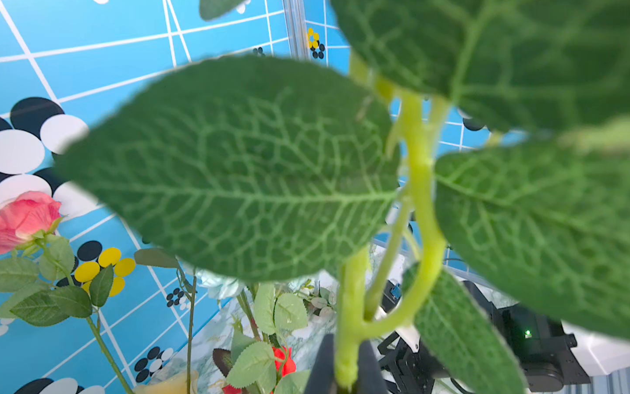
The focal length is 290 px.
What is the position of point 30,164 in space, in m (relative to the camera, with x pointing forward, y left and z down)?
(0.431, 0.382, -0.042)

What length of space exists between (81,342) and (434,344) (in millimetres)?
661

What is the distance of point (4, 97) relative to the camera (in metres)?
0.393

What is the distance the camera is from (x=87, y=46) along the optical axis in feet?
1.440

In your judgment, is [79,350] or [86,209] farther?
[79,350]

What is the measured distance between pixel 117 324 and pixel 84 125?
13.75 inches

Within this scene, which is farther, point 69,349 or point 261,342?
point 69,349

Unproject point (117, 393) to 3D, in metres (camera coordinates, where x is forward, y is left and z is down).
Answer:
(0.630, 0.382, 0.358)

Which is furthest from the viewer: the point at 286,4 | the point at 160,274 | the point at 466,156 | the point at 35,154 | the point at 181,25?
the point at 286,4

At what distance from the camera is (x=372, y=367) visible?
0.256ft

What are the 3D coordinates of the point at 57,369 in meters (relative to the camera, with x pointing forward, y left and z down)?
(0.536, 0.419, 0.263)

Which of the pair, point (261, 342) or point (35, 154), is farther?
point (35, 154)

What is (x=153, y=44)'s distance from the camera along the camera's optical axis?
504mm

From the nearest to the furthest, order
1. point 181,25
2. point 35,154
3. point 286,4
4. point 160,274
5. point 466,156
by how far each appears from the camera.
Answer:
point 466,156 < point 35,154 < point 181,25 < point 160,274 < point 286,4

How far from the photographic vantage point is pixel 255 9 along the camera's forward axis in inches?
25.28

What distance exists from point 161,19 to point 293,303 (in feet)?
1.618

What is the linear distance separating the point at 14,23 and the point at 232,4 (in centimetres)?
45.9

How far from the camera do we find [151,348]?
2.183 feet

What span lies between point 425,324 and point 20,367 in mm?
652

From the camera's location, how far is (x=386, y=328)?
0.085m

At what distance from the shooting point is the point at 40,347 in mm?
508

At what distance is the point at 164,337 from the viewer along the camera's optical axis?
68.3 cm

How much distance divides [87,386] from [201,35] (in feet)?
2.074
